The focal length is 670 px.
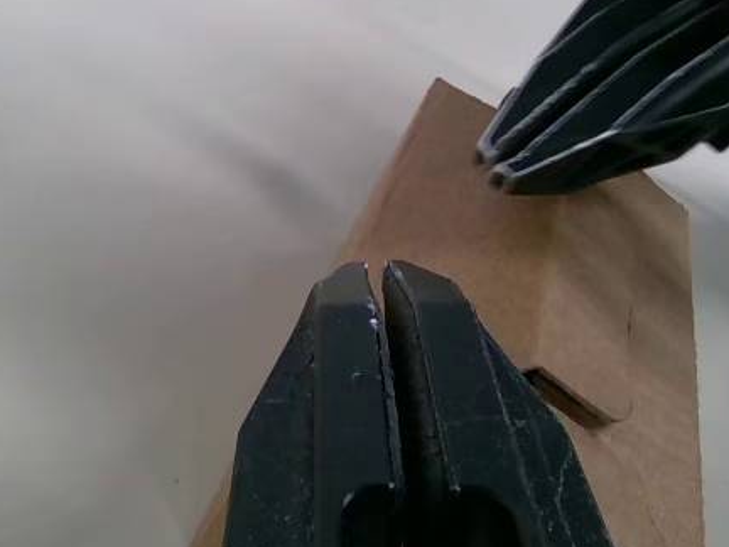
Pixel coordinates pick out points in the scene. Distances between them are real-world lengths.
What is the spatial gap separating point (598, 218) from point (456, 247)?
33 mm

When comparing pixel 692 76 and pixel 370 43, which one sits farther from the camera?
pixel 370 43

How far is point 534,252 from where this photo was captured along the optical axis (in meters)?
0.121

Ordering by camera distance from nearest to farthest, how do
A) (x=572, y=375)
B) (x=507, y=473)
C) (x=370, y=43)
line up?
1. (x=507, y=473)
2. (x=572, y=375)
3. (x=370, y=43)

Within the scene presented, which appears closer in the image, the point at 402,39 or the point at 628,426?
the point at 628,426

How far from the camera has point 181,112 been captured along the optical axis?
0.652 feet

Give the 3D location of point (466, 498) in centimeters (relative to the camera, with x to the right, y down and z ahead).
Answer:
(0.9, 1.9, 5.9)

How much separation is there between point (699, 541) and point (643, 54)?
0.080 metres

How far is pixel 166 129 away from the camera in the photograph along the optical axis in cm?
19.2

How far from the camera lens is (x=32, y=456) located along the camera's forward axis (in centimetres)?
12.3

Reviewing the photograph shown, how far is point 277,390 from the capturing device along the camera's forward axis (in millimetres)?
67

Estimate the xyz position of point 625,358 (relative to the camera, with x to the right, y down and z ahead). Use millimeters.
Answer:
(46, 15, 122)

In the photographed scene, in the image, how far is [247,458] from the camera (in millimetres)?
61

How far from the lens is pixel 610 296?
0.416ft

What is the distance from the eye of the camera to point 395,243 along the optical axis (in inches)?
4.75

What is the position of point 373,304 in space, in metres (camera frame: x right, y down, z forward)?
(0.001, 0.004, 0.078)

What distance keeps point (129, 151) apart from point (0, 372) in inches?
2.96

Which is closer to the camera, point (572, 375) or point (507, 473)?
point (507, 473)

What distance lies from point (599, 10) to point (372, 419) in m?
0.088

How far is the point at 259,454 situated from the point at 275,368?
1.1cm

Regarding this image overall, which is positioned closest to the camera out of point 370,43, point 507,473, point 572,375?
point 507,473

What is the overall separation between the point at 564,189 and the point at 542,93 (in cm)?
1.6

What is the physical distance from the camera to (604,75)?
0.357 feet
